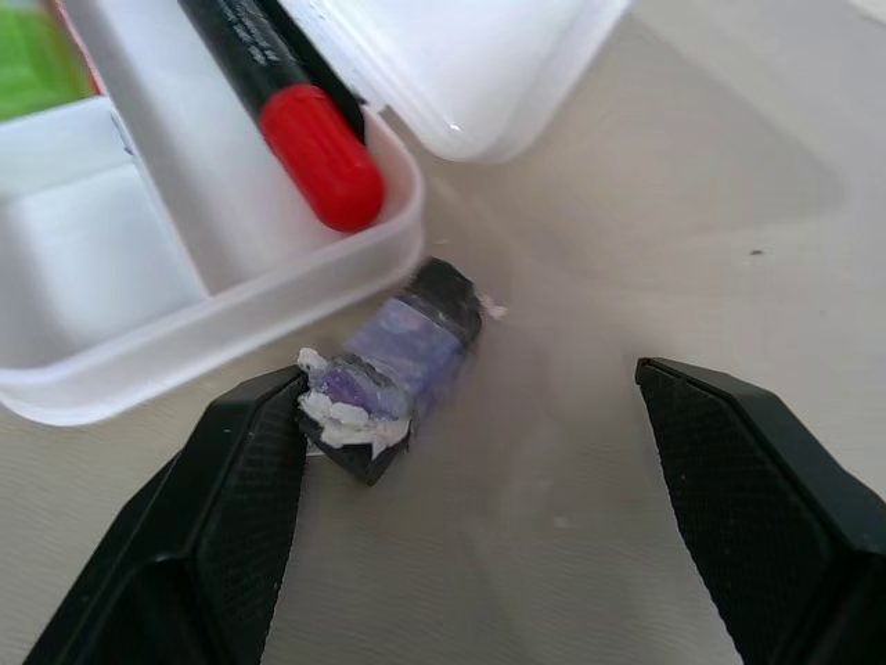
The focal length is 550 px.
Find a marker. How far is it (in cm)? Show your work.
Position in the image: (334, 169)
Opposite edges: (257, 124), (313, 86)
Size in pixels = sqrt((313 - 257)^2 + (124 - 86)^2) = 68 px
Real size ≈ 1.4 cm
Depth = focal length * real size / size in pixels = 550 * 1.4 / 68 = 11.3 cm
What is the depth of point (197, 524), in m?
0.058
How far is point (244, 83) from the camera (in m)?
0.119
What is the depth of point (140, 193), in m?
0.118
